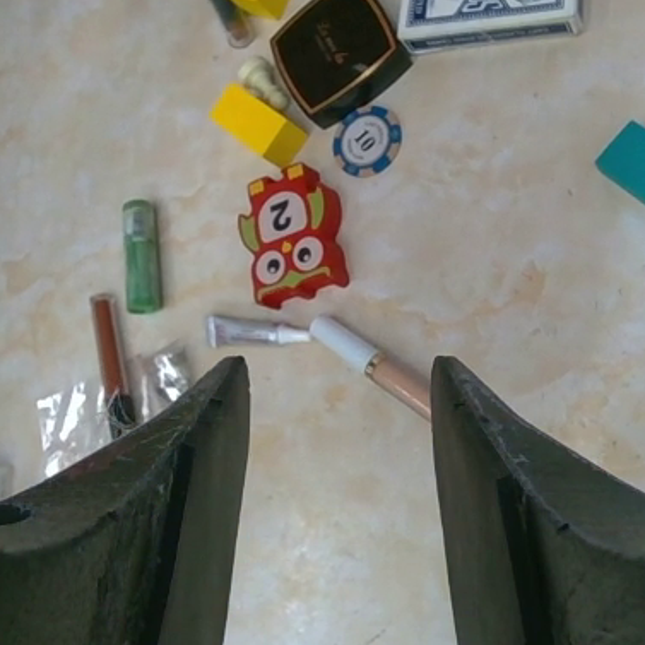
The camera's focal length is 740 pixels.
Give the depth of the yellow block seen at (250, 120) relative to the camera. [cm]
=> 40.9 cm.
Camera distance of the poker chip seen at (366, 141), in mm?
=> 397 mm.
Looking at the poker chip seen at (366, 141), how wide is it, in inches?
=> 1.5 in.
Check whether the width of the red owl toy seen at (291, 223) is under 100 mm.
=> Yes.
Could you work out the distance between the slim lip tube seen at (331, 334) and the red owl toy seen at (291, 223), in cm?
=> 6.3 cm.
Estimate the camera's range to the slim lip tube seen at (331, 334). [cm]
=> 37.3 cm.
